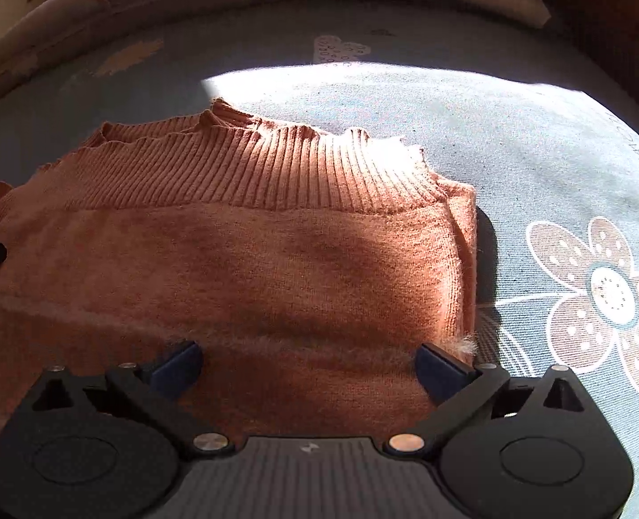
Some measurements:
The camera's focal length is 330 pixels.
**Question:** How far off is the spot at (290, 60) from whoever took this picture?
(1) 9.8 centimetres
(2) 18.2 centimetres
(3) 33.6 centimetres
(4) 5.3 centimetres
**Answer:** (3)

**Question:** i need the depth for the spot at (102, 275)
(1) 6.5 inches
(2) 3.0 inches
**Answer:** (1)

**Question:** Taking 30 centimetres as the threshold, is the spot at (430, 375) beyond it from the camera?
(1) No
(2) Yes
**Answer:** (1)

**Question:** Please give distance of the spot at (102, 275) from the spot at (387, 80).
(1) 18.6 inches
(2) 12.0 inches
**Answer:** (2)

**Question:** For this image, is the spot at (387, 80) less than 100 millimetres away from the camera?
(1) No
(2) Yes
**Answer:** (1)

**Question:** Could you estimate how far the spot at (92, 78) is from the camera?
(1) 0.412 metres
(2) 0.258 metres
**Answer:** (1)

